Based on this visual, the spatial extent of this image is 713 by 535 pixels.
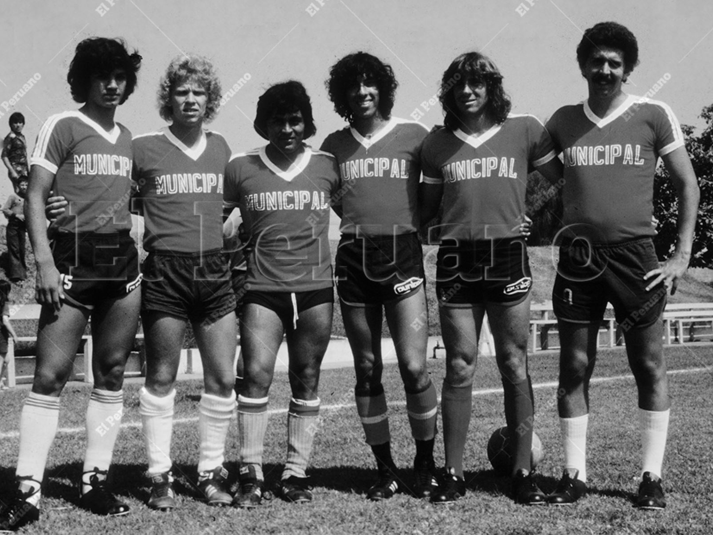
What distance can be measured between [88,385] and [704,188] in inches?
1325

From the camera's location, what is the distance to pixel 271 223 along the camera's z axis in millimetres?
4469

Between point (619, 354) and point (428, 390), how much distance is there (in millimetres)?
12455

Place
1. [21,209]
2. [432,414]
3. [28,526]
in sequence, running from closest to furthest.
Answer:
[28,526] < [432,414] < [21,209]

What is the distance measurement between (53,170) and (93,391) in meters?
1.23

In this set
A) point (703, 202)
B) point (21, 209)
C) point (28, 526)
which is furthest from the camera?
point (703, 202)

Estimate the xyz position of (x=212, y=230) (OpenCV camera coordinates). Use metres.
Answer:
(-0.80, -0.20, 4.42)

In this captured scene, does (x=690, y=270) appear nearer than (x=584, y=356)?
No

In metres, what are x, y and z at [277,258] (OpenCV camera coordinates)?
(-0.45, -0.05, 4.43)

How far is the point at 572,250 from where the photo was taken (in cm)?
445

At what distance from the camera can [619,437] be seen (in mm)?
6470

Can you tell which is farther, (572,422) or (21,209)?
(21,209)

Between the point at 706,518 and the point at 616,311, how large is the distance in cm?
117

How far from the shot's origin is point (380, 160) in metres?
4.60

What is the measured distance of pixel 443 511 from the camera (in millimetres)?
4199

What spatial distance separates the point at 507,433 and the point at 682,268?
1459mm

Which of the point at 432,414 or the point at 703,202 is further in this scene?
the point at 703,202

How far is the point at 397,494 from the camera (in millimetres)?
4627

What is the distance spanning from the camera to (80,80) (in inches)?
166

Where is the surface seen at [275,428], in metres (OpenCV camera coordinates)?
(-0.73, 1.45, 7.11)

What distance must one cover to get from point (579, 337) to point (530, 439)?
664 mm

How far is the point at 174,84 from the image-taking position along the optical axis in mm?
4406

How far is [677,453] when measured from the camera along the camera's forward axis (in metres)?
5.70
